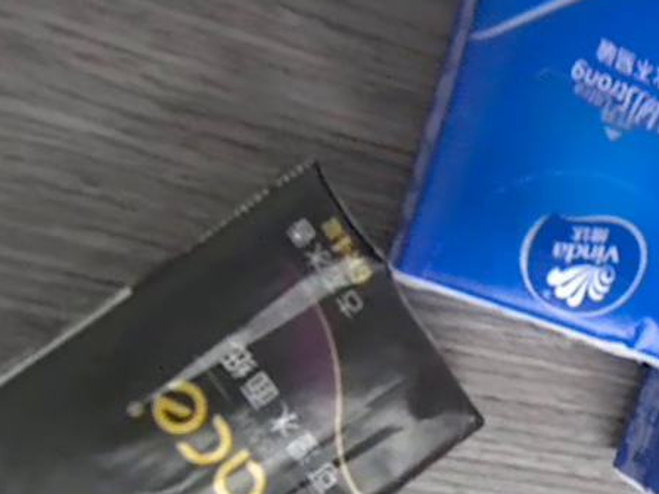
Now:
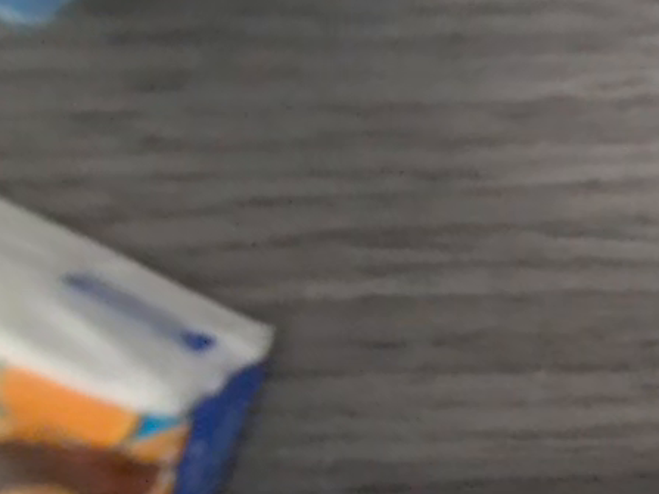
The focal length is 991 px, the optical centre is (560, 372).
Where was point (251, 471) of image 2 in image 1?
out of view
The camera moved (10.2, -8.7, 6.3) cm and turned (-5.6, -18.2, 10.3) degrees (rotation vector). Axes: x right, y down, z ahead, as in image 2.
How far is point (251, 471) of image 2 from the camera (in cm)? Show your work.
Same point in image 1: out of view, so can't triangulate
Depth ≈ 9.3 cm
